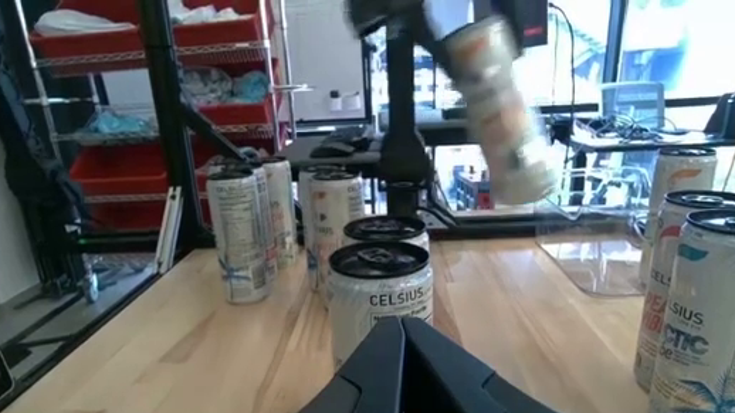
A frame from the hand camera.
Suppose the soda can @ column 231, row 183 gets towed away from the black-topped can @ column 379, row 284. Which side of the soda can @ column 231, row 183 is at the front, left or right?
left

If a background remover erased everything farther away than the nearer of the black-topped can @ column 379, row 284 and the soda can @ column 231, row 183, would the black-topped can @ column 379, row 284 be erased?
no

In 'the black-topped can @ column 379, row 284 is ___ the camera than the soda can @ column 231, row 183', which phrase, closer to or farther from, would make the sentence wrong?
farther from

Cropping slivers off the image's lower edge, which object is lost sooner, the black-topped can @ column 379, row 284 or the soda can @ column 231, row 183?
the black-topped can

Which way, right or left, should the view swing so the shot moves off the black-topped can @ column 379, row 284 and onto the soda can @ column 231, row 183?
left

